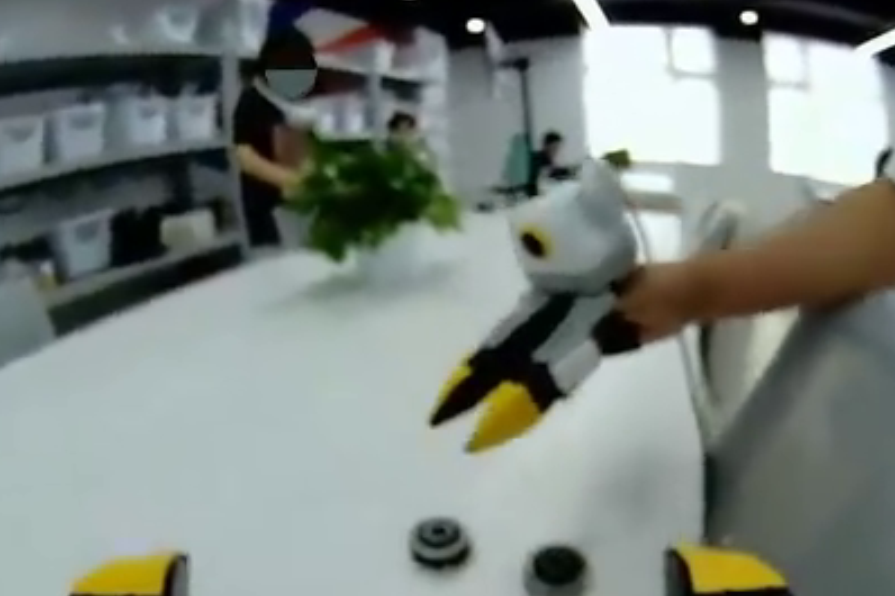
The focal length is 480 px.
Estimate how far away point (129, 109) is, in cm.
171.1
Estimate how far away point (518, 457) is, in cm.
41.6
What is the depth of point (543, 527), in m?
0.330
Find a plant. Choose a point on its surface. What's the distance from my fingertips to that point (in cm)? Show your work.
Where the fingertips would meet: at (430, 560), depth ~ 11.6 cm
Plant: at (365, 187), depth ~ 85.9 cm
Ahead = object depth - fingertip depth = 85.9 - 11.6 = 74.3 cm
Right of the fingertips ~ -9.9 cm
Down from the fingertips ~ -33.4 cm
Total distance = sqrt(ahead**2 + right**2 + down**2) = sqrt(74.3**2 + (-9.9)**2 + (-33.4)**2) = 82.1 cm
